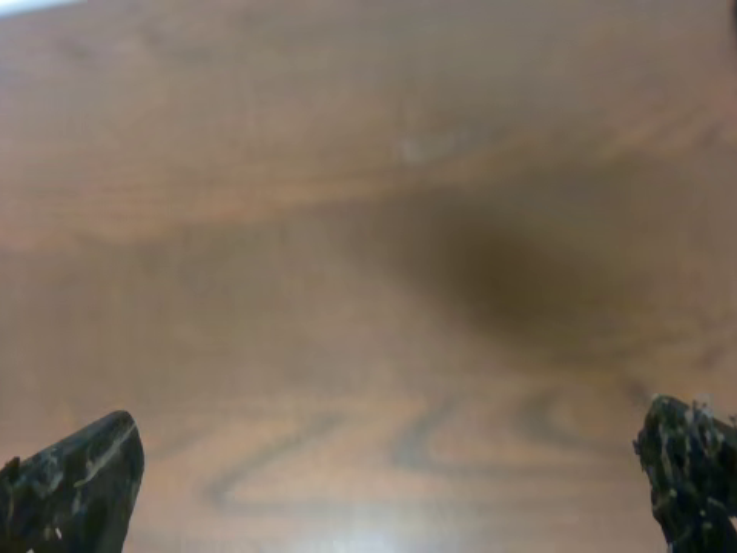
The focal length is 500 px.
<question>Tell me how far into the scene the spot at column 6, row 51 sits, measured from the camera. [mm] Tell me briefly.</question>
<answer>Measured from the camera, the spot at column 6, row 51 is 574 millimetres away.</answer>
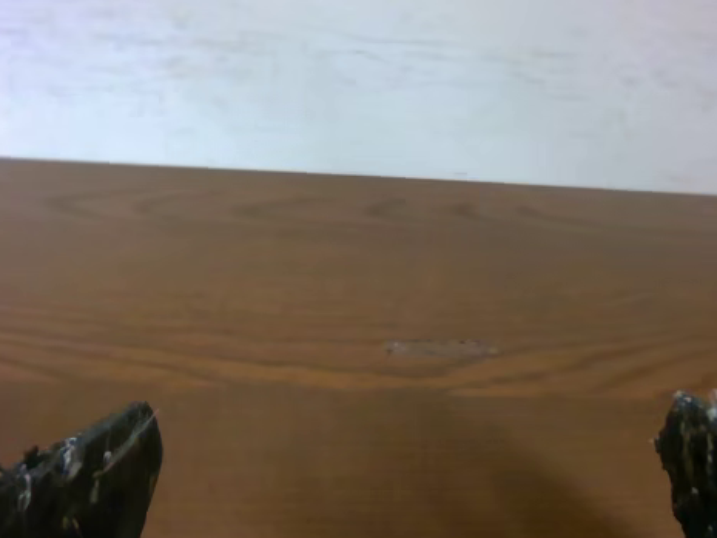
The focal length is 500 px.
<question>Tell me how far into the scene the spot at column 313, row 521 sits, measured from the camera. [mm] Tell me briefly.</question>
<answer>Measured from the camera, the spot at column 313, row 521 is 252 millimetres away.</answer>
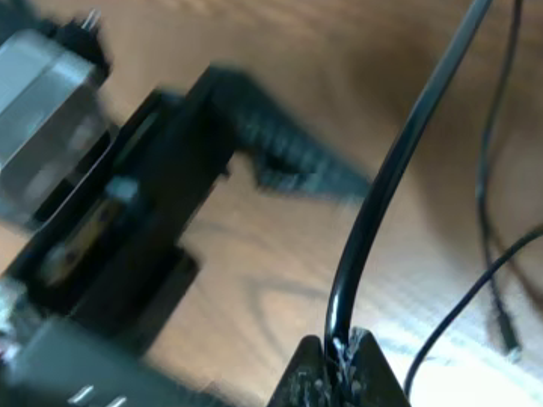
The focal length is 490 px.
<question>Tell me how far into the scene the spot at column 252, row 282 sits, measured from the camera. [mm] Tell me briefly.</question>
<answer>Measured from the camera, the spot at column 252, row 282 is 424 millimetres away.</answer>
